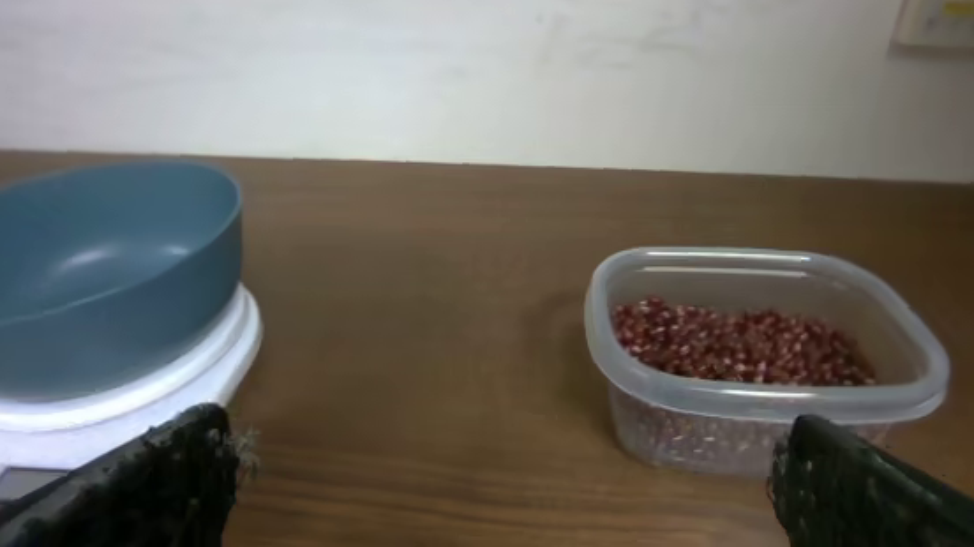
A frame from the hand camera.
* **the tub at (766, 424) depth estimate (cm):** 24.4
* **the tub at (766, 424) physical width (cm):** 15.8
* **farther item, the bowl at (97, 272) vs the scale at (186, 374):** bowl
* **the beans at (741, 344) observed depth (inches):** 12.3
